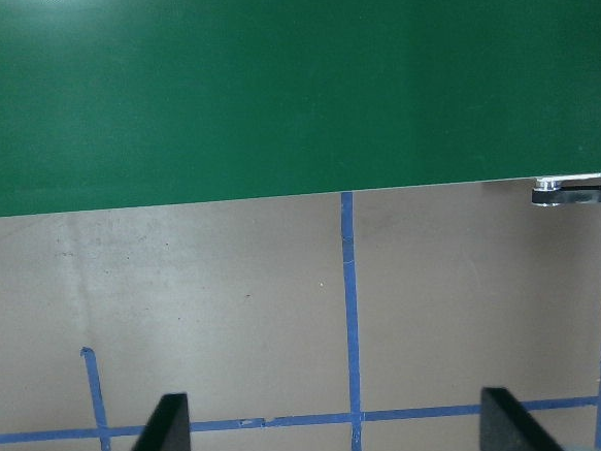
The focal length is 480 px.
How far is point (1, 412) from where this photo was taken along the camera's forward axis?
0.456 metres

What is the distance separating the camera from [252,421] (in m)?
0.460

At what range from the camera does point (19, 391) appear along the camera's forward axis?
1.482 ft

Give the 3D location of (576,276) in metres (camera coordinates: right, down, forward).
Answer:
(0.248, 0.045, 0.433)

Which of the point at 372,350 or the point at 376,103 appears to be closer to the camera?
the point at 376,103

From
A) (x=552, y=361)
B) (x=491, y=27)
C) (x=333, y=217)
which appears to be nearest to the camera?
(x=491, y=27)

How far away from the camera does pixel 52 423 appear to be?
459 mm

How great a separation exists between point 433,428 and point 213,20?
40.7cm

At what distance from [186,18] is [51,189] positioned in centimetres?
15.5

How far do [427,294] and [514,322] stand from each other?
0.086 m

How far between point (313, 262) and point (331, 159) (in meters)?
0.120

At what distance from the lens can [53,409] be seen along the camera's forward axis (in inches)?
17.94

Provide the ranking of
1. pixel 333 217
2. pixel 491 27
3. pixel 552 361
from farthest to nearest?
pixel 552 361 → pixel 333 217 → pixel 491 27

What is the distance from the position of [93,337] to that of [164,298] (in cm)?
7.8

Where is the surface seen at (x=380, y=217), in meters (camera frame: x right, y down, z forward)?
(0.070, -0.007, 0.420)

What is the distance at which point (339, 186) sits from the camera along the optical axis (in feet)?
1.122

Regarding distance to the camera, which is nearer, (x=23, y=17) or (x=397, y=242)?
(x=23, y=17)

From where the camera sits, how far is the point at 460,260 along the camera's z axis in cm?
42.9

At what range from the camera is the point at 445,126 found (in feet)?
1.095

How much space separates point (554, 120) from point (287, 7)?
0.199 meters

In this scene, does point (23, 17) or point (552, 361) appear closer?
point (23, 17)

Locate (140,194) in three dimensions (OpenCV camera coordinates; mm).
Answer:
(-115, -22, 346)

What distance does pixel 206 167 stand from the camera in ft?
1.122
